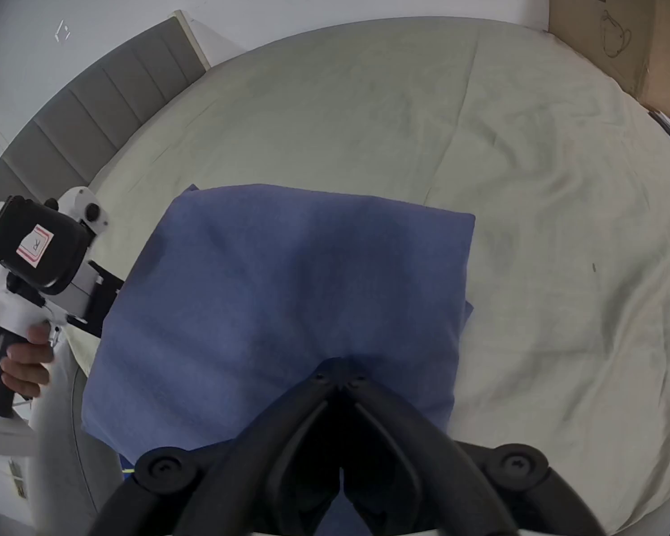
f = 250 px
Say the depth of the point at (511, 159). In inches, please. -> About 6.5 inches.
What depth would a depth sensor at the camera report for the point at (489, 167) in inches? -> About 6.5 inches.
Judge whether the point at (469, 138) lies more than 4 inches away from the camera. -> Yes.
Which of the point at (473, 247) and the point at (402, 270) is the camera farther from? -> The point at (473, 247).
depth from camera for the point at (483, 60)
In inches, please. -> About 10.7 inches.
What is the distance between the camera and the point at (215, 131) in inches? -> About 13.0 inches.
